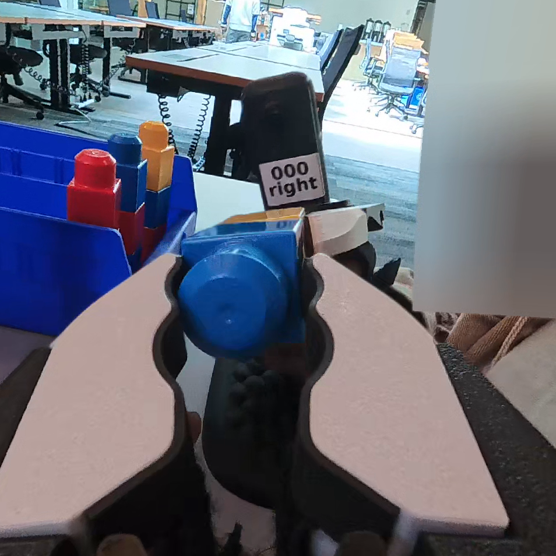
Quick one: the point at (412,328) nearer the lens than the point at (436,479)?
nope

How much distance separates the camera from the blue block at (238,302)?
11.2 cm

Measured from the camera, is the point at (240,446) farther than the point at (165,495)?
yep

